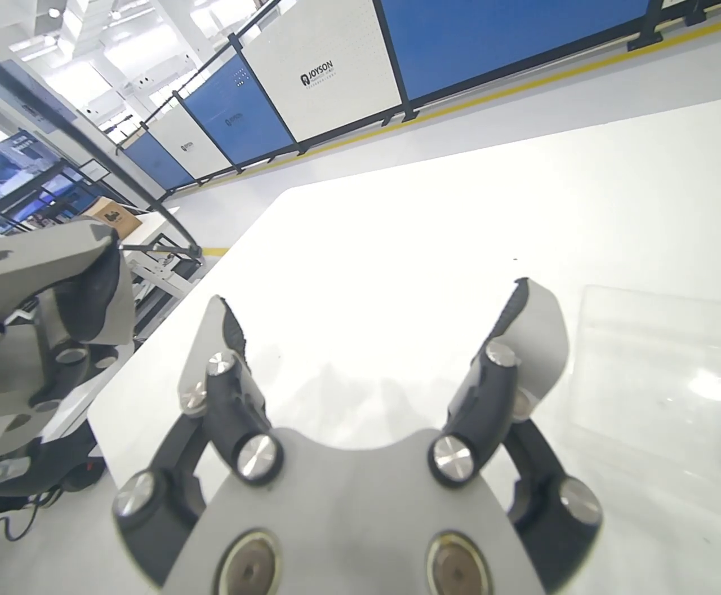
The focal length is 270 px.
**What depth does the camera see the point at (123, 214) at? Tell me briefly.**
Looking through the camera, the point at (123, 214) is about 1.290m away.

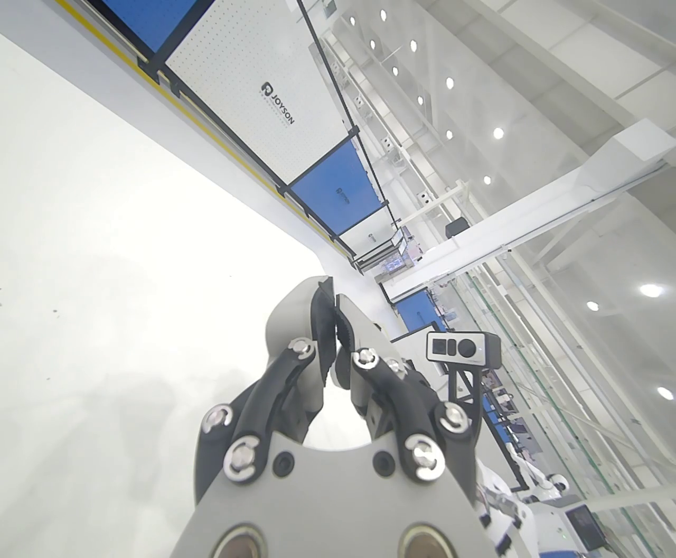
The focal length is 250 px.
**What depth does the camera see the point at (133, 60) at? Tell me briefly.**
Looking through the camera, the point at (133, 60) is about 1.348m away.

